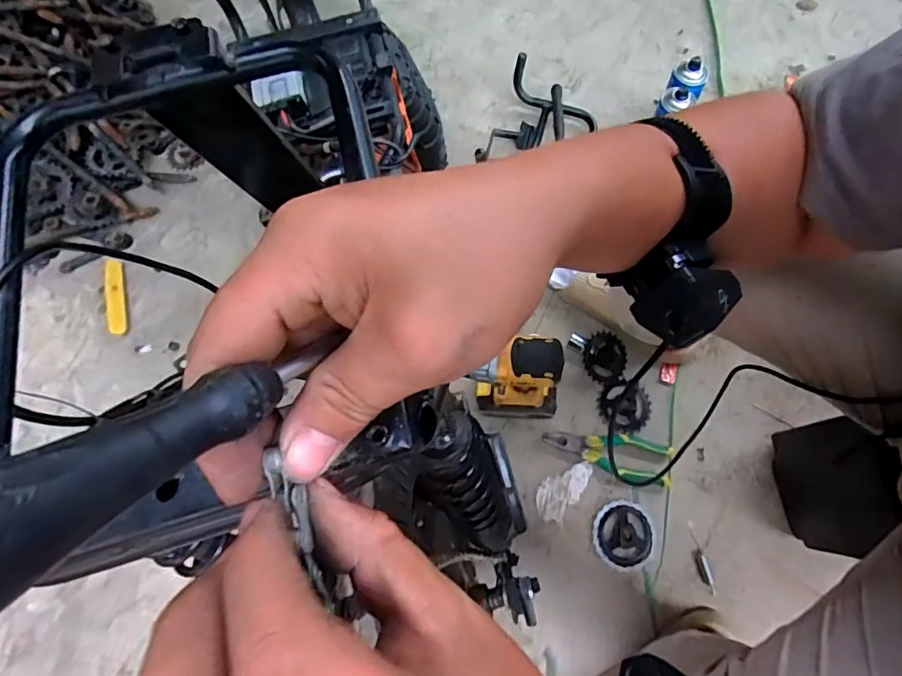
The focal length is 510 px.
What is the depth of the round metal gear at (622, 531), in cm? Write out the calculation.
Opposite edges: (623, 500), (623, 570)
True span ≈ 10.1 cm
Span in pixels = 570 - 500 = 70 px
Distance from the camera = focal length × true span / span in pixels = 510 × 10.1 / 70 = 73.6 cm
